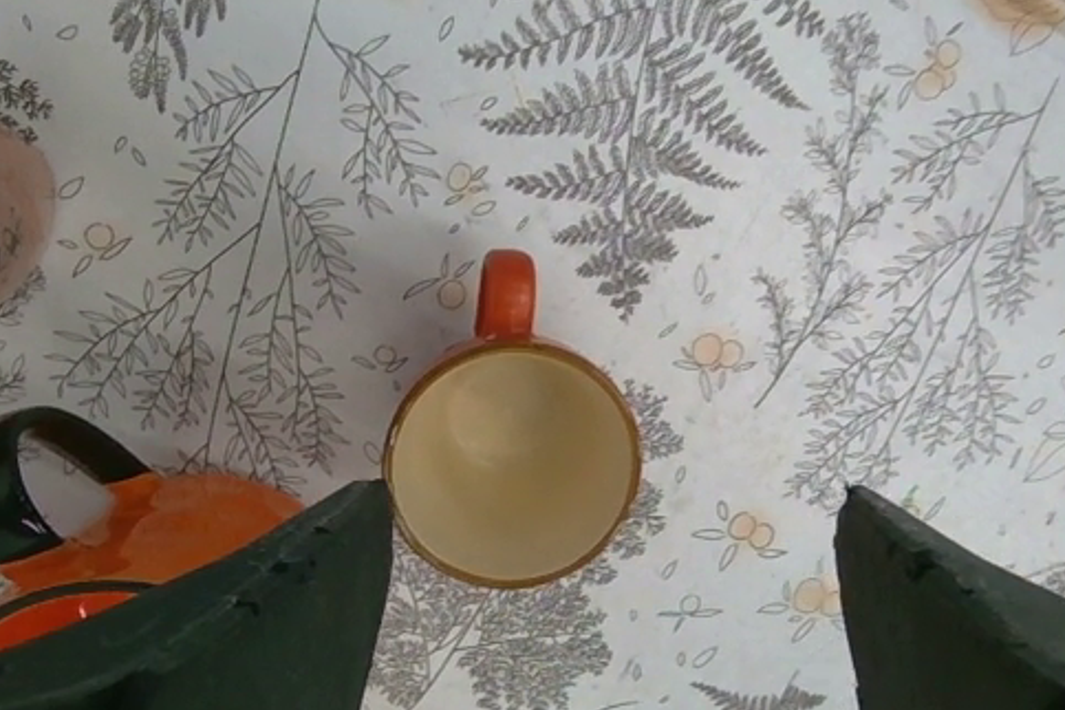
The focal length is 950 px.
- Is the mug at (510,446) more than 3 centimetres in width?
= Yes.
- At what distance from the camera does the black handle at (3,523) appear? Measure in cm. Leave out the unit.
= 20.0
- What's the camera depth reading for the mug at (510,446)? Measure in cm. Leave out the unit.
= 24.5
